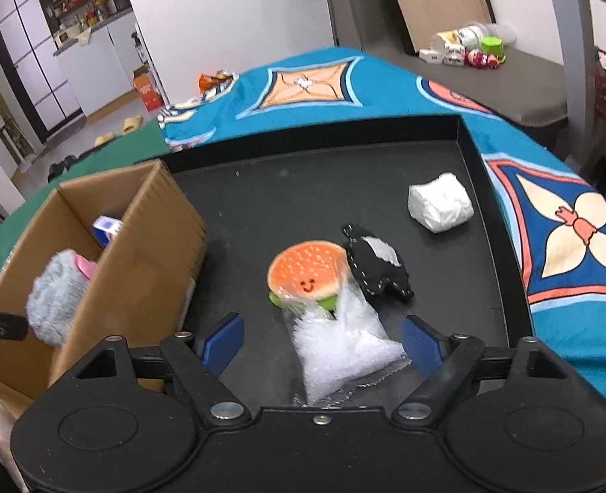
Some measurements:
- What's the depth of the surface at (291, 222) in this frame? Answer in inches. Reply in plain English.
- Seen from the camera, the surface at (291, 222) lies at a depth of 11.0 inches.
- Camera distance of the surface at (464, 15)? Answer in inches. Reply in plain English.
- The surface at (464, 15) lies at roughly 23.0 inches from the camera.
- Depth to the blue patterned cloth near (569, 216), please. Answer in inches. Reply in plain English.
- Relative to the camera, the blue patterned cloth near (569, 216) sits at a depth of 8.2 inches.
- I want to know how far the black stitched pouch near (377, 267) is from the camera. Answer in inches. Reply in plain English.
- The scene depth at the black stitched pouch near (377, 267) is 7.7 inches.
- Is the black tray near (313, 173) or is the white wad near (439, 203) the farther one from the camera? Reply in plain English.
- In this photo, of the black tray near (313, 173) and the white wad near (439, 203), the more distant one is the black tray.
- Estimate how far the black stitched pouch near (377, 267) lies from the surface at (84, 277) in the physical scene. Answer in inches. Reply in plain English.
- The surface at (84, 277) and the black stitched pouch near (377, 267) sit about 8.6 inches from each other.
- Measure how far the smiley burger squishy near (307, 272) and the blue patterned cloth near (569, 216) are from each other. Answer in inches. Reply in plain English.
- Going straight from the smiley burger squishy near (307, 272) to the blue patterned cloth near (569, 216) covers 9.4 inches.
